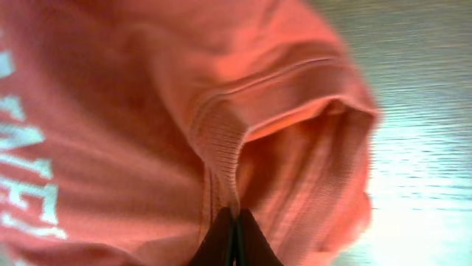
Q1. What's the spacing between the jaw tips and the T-shirt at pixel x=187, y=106?
A1. 6.6 cm

